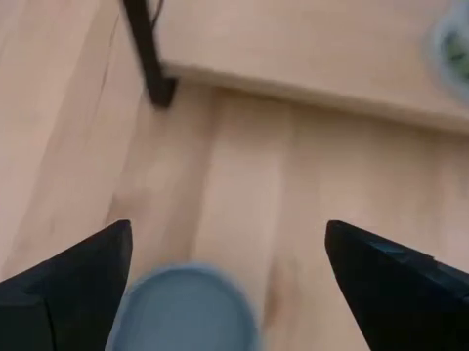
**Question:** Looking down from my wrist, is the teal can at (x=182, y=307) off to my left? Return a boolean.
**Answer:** true

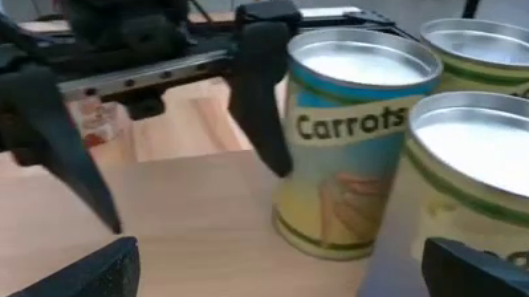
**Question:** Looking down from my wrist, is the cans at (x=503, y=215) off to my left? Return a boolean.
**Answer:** false

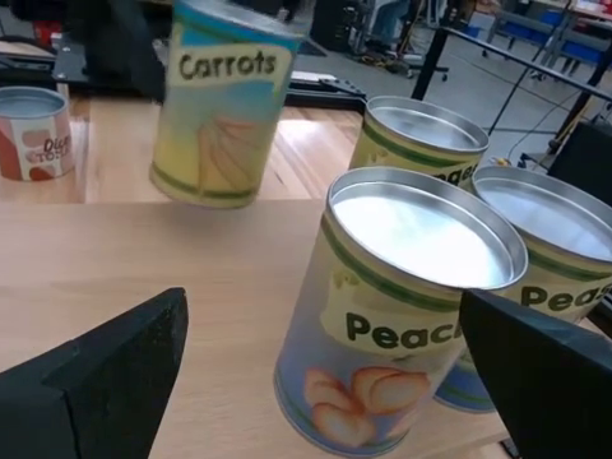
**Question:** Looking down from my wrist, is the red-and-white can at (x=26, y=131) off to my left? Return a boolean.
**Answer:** true

